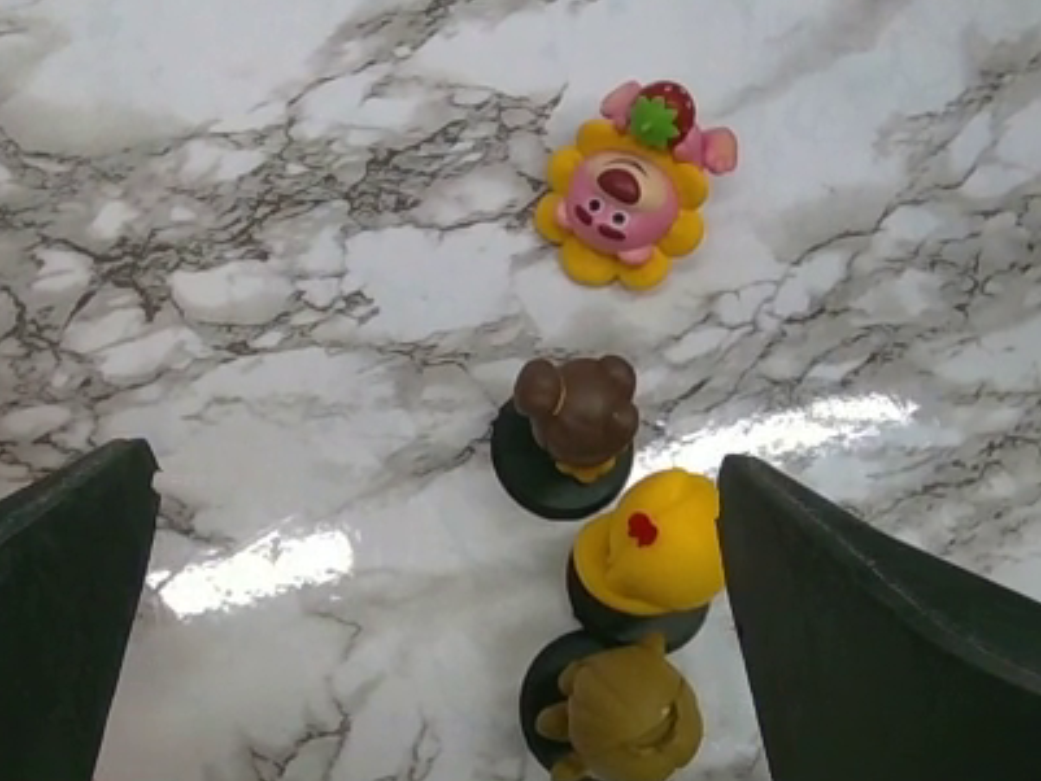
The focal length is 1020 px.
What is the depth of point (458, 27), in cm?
37.6
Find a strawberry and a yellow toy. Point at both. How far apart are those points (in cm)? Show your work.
Strawberry: pixel (663, 110), depth ≈ 31.9 cm
Yellow toy: pixel (616, 211), depth ≈ 33.1 cm
Offset across the image ≈ 3.3 cm
Depth offset = 33.1 - 31.9 = 1.2 cm
Straight-line distance = √(offset across the image² + depth offset²) = √(3.3² + 1.2²) = 3.5 cm
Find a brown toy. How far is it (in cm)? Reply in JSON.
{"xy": [629, 717], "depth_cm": 26.2}
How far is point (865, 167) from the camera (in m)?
0.37
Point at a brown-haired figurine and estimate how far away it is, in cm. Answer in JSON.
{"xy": [564, 432], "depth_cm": 28.6}
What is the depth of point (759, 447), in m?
0.34
